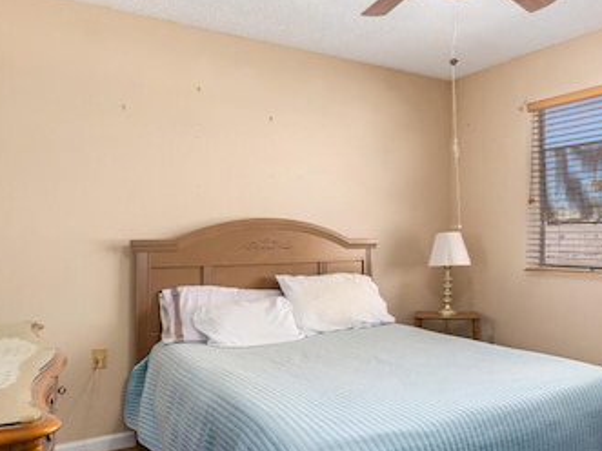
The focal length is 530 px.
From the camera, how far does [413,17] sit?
3059 mm

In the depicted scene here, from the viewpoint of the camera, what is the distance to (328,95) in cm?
382

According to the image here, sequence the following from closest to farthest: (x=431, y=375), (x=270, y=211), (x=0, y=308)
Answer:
(x=431, y=375)
(x=0, y=308)
(x=270, y=211)

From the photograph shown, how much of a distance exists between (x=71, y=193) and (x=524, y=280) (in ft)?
9.39

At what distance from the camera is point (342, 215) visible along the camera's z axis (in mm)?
3855

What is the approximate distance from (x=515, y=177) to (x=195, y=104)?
221cm

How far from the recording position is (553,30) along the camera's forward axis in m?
3.11

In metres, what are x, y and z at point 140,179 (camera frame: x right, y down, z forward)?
(-0.88, -0.26, 3.27)

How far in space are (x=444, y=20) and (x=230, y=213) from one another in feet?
5.78

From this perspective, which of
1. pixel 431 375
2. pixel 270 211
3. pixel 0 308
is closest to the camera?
pixel 431 375

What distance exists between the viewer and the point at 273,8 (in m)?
3.07

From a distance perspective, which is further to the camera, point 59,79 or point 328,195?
point 328,195

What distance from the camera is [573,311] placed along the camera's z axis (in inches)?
125

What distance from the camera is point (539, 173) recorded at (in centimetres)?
350

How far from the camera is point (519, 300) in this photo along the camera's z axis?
3579 millimetres

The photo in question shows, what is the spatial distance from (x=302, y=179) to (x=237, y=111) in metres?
0.61

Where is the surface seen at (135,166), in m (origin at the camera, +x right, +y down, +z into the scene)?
(-0.91, -0.33, 3.26)

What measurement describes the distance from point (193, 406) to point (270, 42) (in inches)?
94.1

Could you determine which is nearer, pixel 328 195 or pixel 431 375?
pixel 431 375

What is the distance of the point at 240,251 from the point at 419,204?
1.52m

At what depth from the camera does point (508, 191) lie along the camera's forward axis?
3709 millimetres

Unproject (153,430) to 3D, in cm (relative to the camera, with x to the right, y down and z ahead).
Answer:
(-70, 101, 277)
